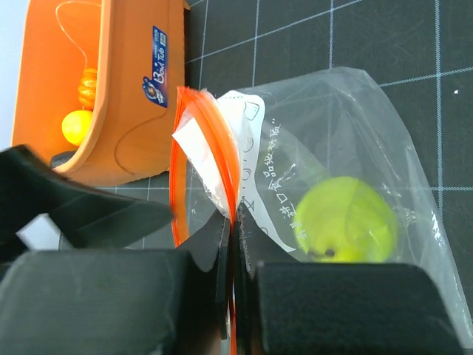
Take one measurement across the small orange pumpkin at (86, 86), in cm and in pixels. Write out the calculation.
True span ~ 7.2 cm
Endpoints: (85, 108), (88, 68)
Apparent span = sqrt((88 - 85)**2 + (108 - 68)**2) = 40 px
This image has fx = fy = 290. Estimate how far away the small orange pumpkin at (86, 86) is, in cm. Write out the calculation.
Depth = focal length * true span / apparent span = 290 * 7.2 / 40 = 52.2 cm
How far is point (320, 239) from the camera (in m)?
0.328
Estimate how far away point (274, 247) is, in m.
0.093
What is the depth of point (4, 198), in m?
0.175
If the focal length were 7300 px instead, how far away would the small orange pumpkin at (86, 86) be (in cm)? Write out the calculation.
Depth = focal length * true span / apparent span = 7300 * 7.2 / 40 = 1314.0 cm
